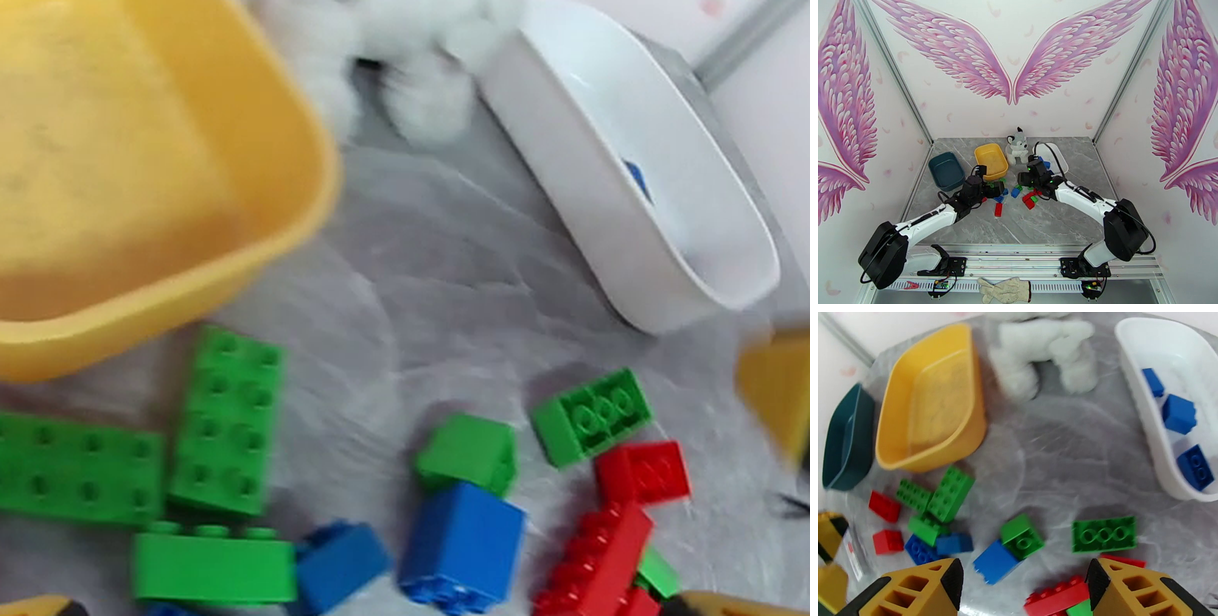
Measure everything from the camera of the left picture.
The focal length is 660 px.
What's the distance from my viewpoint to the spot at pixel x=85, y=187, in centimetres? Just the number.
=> 24.2
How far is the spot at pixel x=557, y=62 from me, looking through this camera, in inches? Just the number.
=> 18.7
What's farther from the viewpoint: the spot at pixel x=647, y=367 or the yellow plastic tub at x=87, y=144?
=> spot at pixel x=647, y=367
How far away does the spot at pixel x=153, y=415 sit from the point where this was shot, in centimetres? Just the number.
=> 22.0
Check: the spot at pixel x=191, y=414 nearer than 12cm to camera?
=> no
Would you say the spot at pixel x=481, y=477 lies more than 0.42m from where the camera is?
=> no
